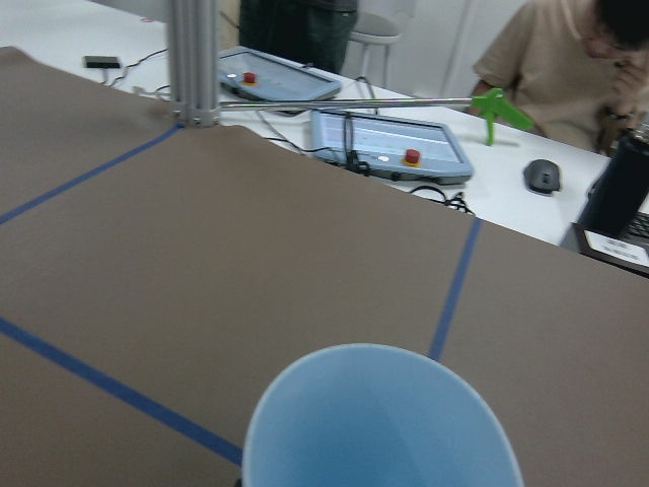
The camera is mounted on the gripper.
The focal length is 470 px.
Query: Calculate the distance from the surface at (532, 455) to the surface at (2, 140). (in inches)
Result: Around 24.6 inches.
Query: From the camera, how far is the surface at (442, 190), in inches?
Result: 32.7 inches, roughly.
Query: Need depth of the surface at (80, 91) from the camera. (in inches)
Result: Close to 26.9 inches.
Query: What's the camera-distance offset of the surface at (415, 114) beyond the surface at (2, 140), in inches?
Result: Just about 21.6 inches.
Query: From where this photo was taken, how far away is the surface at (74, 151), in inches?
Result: Approximately 21.6 inches.
